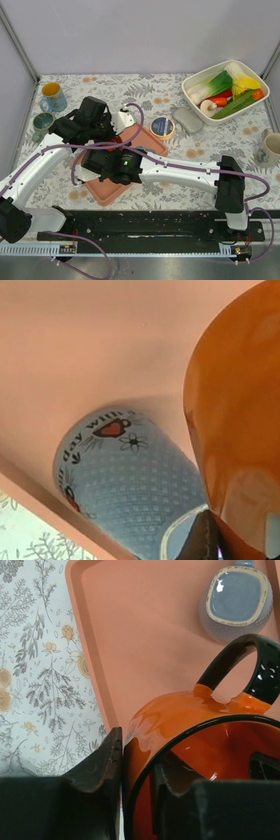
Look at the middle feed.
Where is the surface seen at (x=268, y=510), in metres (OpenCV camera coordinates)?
(0.029, 0.020, 0.108)

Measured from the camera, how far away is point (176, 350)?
319mm

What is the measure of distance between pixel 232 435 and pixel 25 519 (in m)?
0.239

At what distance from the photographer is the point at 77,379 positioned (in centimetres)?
29.2

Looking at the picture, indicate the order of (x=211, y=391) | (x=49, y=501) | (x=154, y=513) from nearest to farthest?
(x=211, y=391), (x=154, y=513), (x=49, y=501)

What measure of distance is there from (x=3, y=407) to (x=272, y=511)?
0.643 ft

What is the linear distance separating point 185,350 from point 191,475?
92 millimetres

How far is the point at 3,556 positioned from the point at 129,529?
11.9 cm

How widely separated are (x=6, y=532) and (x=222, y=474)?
240mm

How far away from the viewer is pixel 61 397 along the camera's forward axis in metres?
0.291

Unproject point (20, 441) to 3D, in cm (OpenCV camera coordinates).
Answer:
(-6.2, 1.2, 29.0)

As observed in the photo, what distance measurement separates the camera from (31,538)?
0.348 meters

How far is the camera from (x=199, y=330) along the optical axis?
322 millimetres

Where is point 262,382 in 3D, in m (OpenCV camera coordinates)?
(0.031, -0.010, 0.125)

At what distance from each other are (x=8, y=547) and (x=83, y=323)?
156 millimetres

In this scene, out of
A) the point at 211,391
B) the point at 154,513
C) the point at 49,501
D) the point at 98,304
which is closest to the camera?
the point at 211,391

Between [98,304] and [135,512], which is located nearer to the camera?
[135,512]

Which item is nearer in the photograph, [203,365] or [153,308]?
[203,365]

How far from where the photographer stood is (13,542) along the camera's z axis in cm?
34.2

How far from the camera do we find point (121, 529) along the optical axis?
266 mm

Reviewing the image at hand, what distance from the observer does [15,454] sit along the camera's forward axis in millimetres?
291

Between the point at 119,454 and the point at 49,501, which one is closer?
the point at 119,454

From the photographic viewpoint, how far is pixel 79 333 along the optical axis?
0.280 metres
